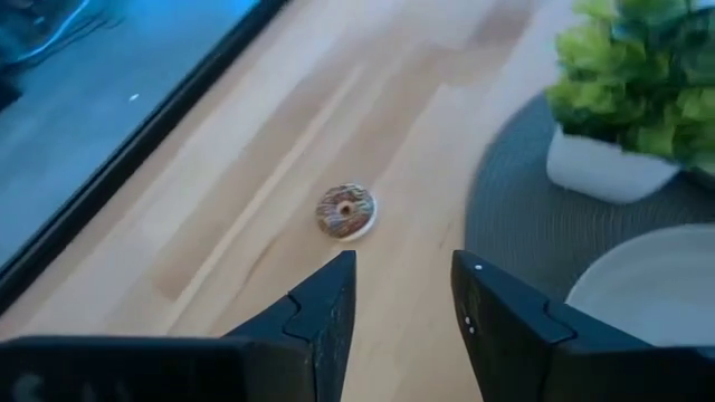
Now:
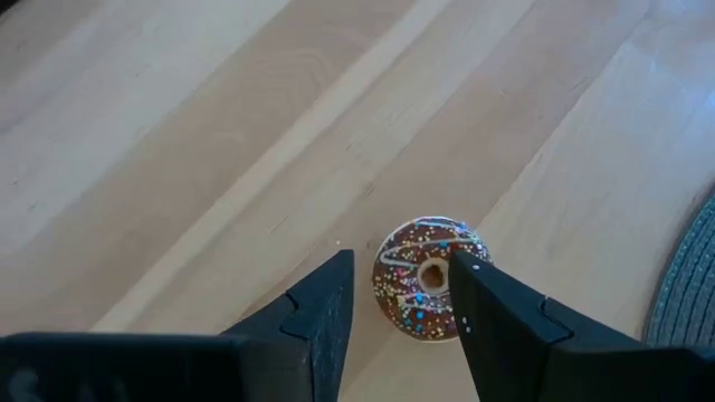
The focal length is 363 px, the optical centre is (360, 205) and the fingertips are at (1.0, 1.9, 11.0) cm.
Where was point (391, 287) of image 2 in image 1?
[321, 215]
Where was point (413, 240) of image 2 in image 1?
[332, 192]
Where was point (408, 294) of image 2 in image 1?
[329, 216]
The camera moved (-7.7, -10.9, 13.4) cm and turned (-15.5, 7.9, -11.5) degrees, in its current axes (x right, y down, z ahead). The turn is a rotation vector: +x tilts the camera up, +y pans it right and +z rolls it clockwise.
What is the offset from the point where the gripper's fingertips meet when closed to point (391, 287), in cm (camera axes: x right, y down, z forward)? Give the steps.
In image 1: (321, 215)
Lens distortion: small
Without the rotation = (321, 215) rotated by (15.5, -7.9, 11.5) degrees = (276, 101)
Parallax in y = 101 - 287 = -186 px
Pixels from centre = 101 - 205 = -104 px
Depth = (focal length * move down - pixels from centre * move ahead) / parallax = (363 * (-10.9) - (-104) * 13.4) / (-186) = (-3956.7 - (-1393.6)) / (-186) = -2563.1 / (-186) = 13.8 cm
Right of the camera = (x - centre x) * depth / focal length = (391 - 360) * 13.8 / 363 = 1.2 cm
Down from the camera = (y - centre y) * depth / focal length = (287 - 205) * 13.8 / 363 = 3.1 cm
From the fingertips = (right, down, depth) - fingertips = (1.2, 3.1, 13.8) - (1.0, 1.9, 11.0) = (0.2, 1.2, 2.8) cm
Between the fingers? no
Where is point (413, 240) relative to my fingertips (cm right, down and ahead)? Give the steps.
In image 1: (332, 192)
Lens distortion: small
Without the rotation = (332, 192) rotated by (15.5, -7.9, 11.5) degrees = (292, 78)
Parallax in y = 78 - 240 = -162 px
Pixels from centre = 78 - 205 = -127 px
Depth = (focal length * move down - pixels from centre * move ahead) / parallax = (363 * (-10.9) - (-127) * 13.4) / (-162) = (-3956.7 - (-1701.8)) / (-162) = -2254.9 / (-162) = 13.9 cm
Right of the camera = (x - centre x) * depth / focal length = (413 - 360) * 13.9 / 363 = 2.0 cm
Down from the camera = (y - centre y) * depth / focal length = (240 - 205) * 13.9 / 363 = 1.3 cm
From the fingertips = (right, down, depth) - fingertips = (2.0, 1.3, 13.9) - (1.0, 1.9, 11.0) = (1.0, -0.6, 2.9) cm
Between the fingers? no
